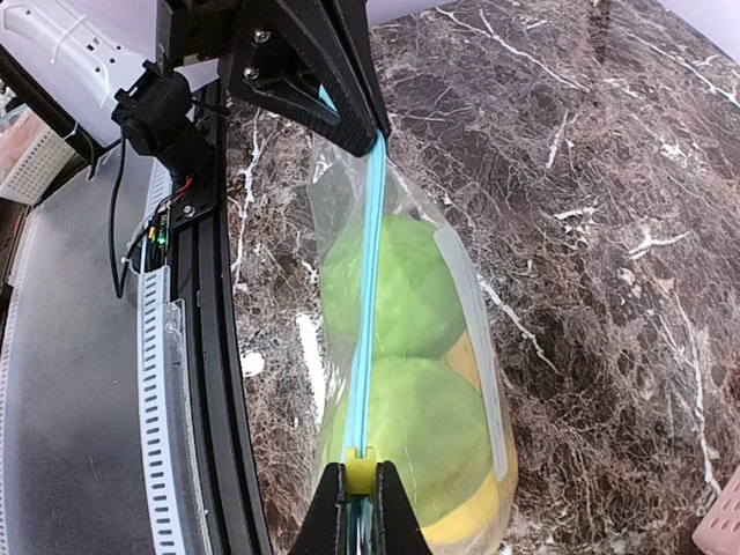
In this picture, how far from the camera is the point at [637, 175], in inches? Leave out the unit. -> 11.6
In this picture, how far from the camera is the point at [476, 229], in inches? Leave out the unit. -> 12.6
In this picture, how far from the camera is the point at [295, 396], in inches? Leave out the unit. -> 12.0
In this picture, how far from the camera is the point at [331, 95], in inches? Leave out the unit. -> 5.3
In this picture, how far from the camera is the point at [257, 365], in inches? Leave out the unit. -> 12.8
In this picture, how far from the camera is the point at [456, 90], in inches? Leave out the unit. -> 15.9
